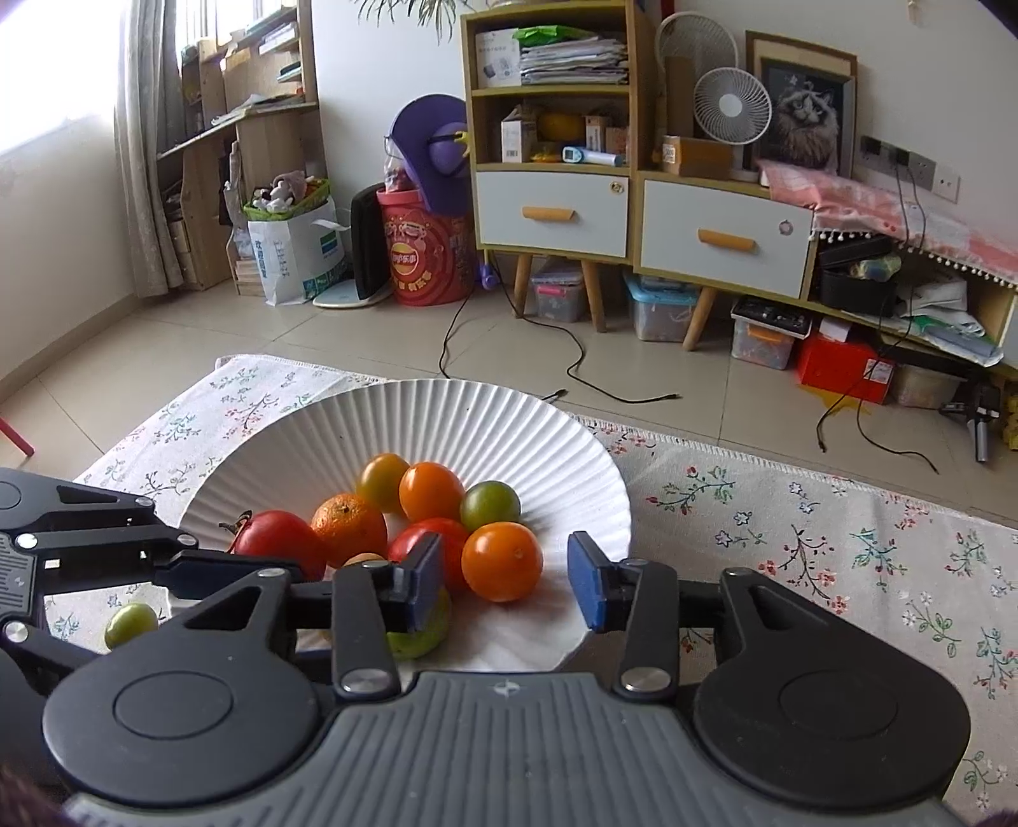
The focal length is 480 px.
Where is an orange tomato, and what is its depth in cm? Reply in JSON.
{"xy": [501, 562], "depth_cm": 15.0}
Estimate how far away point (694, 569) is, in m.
0.207
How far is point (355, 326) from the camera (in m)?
1.237
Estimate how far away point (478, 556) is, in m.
0.155
